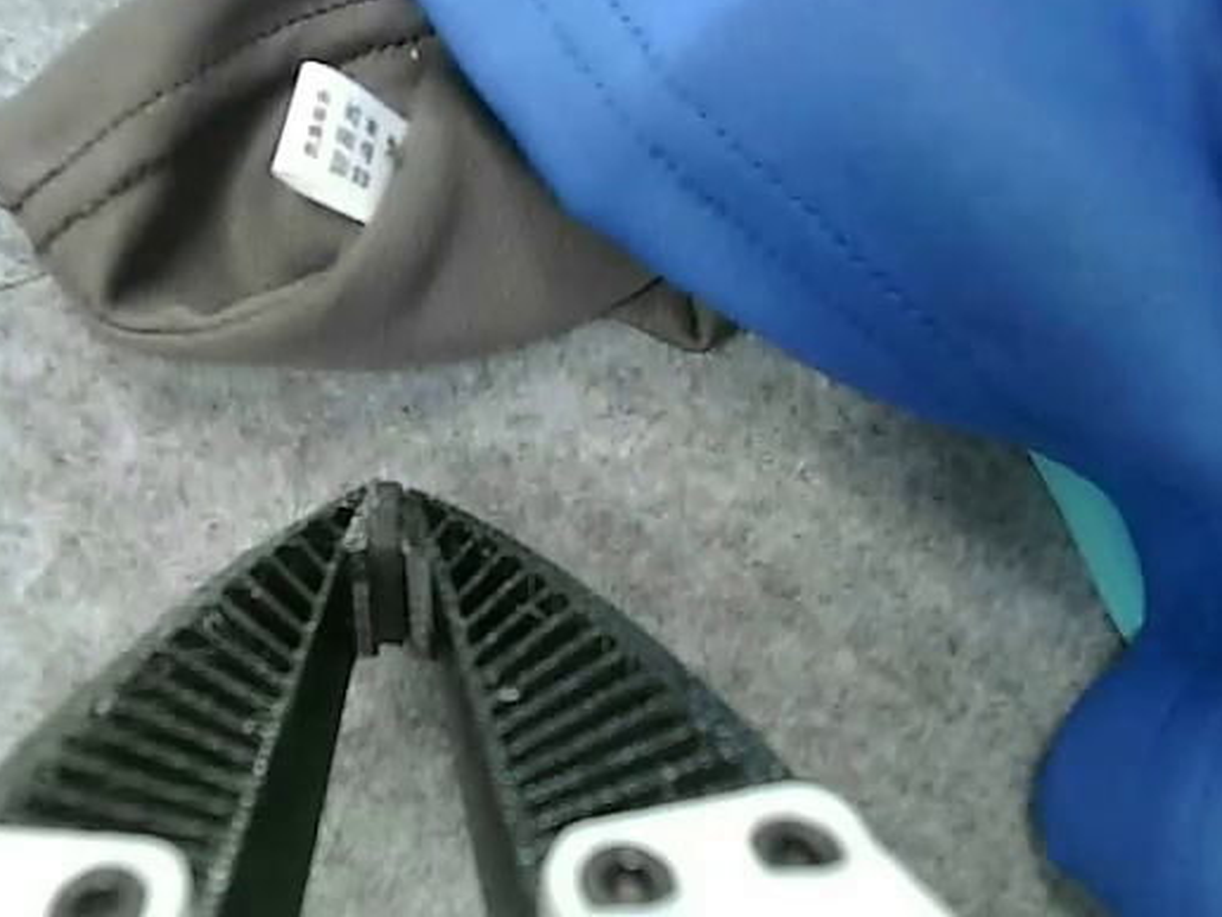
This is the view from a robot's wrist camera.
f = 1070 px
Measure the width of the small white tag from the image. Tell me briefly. 0.014 m wide.
